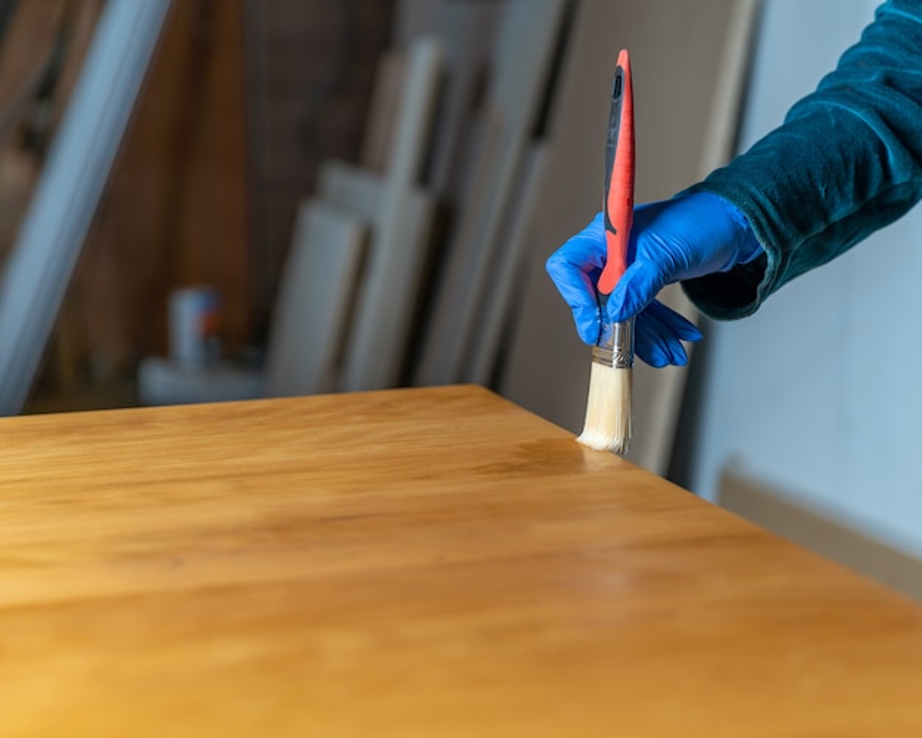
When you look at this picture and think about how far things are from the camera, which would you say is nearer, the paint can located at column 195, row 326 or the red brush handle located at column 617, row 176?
The red brush handle.
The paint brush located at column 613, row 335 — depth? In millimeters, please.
About 1154 mm.
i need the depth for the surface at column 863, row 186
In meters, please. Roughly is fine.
About 1.26 m.
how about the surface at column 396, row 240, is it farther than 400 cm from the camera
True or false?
False.
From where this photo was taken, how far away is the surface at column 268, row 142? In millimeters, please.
About 2558 mm.
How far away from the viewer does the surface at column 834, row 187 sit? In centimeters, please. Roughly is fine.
About 124 cm.
